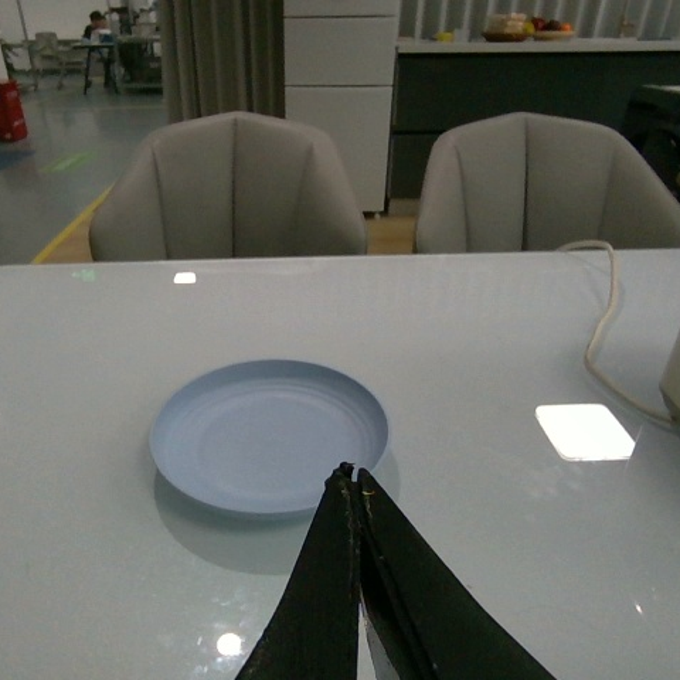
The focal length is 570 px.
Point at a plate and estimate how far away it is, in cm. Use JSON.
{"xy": [251, 438], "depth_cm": 49.2}
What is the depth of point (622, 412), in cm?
51.6
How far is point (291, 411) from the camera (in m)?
0.526
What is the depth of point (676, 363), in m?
0.483
